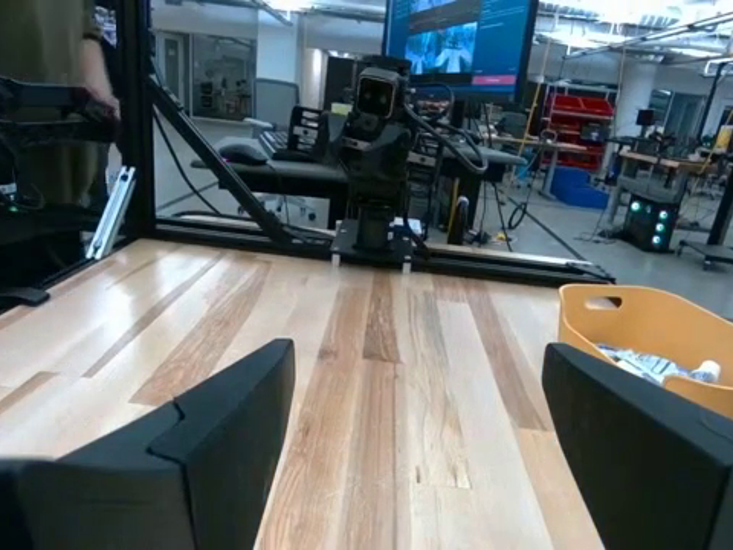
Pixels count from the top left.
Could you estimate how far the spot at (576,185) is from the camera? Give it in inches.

approx. 213.0 in

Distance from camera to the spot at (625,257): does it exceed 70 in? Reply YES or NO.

YES

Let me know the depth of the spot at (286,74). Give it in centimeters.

approx. 458.8 cm

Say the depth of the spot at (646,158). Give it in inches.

approx. 191.2 in

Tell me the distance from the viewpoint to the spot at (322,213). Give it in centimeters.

approx. 126.1 cm

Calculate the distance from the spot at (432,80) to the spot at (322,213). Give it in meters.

approx. 0.462 m

